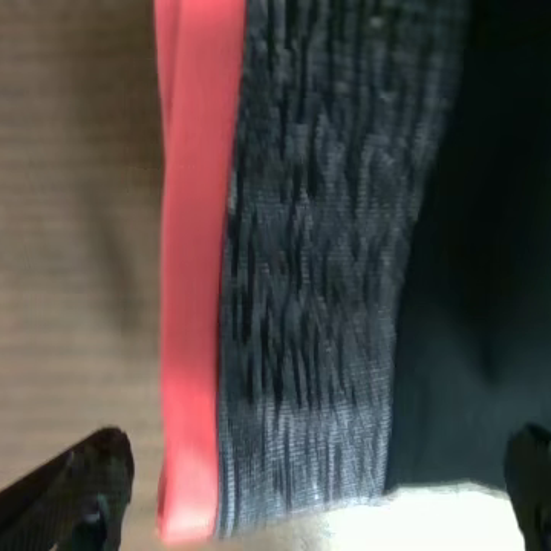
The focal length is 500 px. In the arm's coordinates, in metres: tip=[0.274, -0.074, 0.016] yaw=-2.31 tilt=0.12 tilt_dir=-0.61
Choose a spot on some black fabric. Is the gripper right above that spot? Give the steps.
Black fabric: pixel (349, 61)
Going straight down, the gripper lands at: (317, 389)
Gap right in the image ≈ 0.005 m
Gap up in the image ≈ 0.071 m
Image right, in the arm's axes = (cos(yaw), sin(yaw)) = (cos(-2.31), sin(-2.31)) = (-0.674, -0.739)
Image up, in the arm's axes = (-sin(yaw), cos(yaw)) = (0.739, -0.674)
Move = gap right * image right + gap up * image up = 0.005 * (-0.674, -0.739) + 0.071 * (0.739, -0.674) = (0.049, -0.052) m
Goal = tip + move = (0.274, -0.074) + (0.049, -0.052) = (0.323, -0.126) m
Length of the move = sqrt(0.049^2 + (-0.052)^2) = 0.071 m
Lined up (within 0.02 m)? 0.071 >= 0.02, so no
